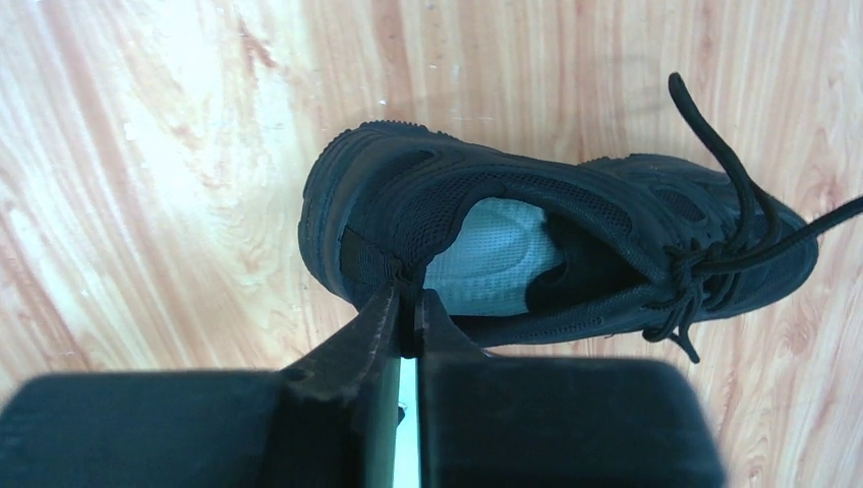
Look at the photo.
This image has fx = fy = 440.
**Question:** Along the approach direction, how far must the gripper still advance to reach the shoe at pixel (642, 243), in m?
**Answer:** About 0.023 m, forward only.

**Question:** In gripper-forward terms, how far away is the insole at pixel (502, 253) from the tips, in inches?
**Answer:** That'd be 1.9 in.

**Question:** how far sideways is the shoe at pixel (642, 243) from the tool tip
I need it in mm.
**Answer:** Something like 87 mm right.

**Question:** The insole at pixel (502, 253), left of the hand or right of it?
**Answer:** It's right for the insole at pixel (502, 253).

